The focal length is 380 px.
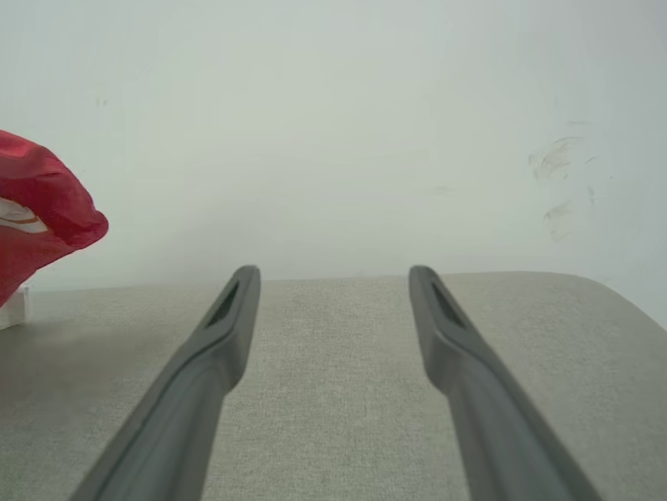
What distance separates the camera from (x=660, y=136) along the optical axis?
23.17 inches

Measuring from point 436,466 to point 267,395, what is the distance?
14.6 cm

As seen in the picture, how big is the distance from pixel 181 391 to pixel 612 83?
0.726m

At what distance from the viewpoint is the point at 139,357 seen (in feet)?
1.242

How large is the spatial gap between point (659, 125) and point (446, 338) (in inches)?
28.98

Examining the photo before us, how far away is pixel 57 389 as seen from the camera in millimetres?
342

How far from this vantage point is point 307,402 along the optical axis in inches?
12.29

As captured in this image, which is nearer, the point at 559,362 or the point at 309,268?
the point at 559,362

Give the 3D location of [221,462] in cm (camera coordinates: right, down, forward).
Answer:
(-8.1, 15.4, 26.6)

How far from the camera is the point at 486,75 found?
56.6cm

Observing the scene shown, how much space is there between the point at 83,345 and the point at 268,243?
0.347 meters

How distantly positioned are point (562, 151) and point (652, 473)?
501 mm

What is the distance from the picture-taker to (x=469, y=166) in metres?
0.621

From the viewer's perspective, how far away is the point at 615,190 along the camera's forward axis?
2.057ft

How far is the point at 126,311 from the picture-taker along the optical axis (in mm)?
472

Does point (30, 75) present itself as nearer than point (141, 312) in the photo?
No

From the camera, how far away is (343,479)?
25.2 cm

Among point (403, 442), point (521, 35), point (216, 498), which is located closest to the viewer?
point (216, 498)

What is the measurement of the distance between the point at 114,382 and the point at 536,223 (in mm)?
666

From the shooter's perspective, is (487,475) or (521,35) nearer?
(487,475)

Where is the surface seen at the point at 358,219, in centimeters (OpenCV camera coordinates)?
(4.4, -5.5, 66.6)

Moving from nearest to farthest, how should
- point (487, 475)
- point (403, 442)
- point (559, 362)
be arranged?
1. point (487, 475)
2. point (403, 442)
3. point (559, 362)

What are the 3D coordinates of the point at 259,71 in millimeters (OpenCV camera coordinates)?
(-115, -277, 576)
